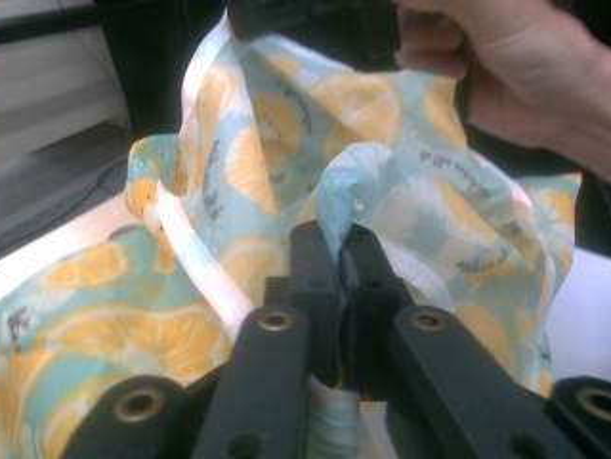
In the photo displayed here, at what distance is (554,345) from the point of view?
0.355 m

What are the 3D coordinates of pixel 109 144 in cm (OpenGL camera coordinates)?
(-92.8, 40.2, -192.1)

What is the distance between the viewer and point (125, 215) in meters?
0.509

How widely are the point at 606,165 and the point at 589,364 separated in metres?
0.196

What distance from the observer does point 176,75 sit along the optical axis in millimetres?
1334

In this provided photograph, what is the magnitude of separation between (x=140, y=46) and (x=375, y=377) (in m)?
1.492

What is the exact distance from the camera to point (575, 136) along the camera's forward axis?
221 millimetres

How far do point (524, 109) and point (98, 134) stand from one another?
6.960 ft

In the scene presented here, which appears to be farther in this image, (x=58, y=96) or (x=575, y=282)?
(x=58, y=96)

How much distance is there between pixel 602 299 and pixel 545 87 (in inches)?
11.30

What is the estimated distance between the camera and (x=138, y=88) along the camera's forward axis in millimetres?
1427

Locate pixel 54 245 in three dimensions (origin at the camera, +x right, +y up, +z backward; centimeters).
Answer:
(-28.5, -1.8, -45.6)

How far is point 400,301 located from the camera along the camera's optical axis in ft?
0.270

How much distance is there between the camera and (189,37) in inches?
49.41

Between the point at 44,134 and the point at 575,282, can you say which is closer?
the point at 575,282

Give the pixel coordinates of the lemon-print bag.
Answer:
(266, 163)

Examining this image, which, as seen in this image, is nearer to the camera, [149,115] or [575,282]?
[575,282]

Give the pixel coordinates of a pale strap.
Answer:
[193, 243]

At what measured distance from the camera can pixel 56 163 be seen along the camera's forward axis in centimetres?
176.1
